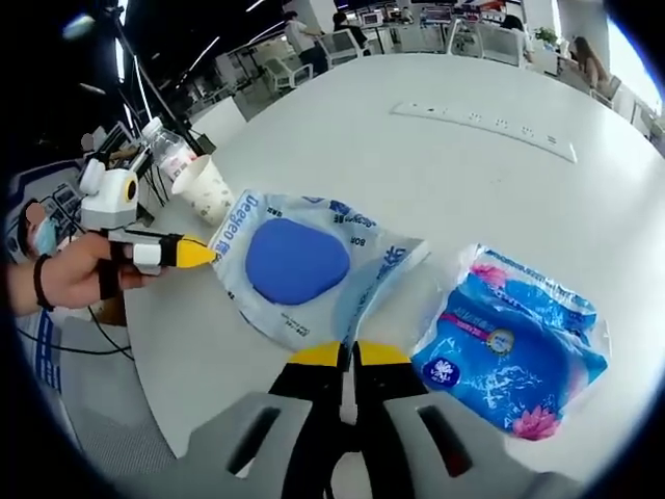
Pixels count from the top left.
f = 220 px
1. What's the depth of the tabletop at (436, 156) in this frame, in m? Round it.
The tabletop at (436, 156) lies at roughly 0.22 meters from the camera.
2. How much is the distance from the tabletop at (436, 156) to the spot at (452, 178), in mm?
Measured in 3D, the distance from the tabletop at (436, 156) to the spot at (452, 178) is 40 millimeters.
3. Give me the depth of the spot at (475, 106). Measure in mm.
The spot at (475, 106) has a depth from the camera of 258 millimeters.
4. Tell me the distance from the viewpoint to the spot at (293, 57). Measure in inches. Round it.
The z-distance from the camera to the spot at (293, 57) is 92 inches.
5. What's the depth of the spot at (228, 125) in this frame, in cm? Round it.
From the lens, the spot at (228, 125) is about 157 centimeters away.
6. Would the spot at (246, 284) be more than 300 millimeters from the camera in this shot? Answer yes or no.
No
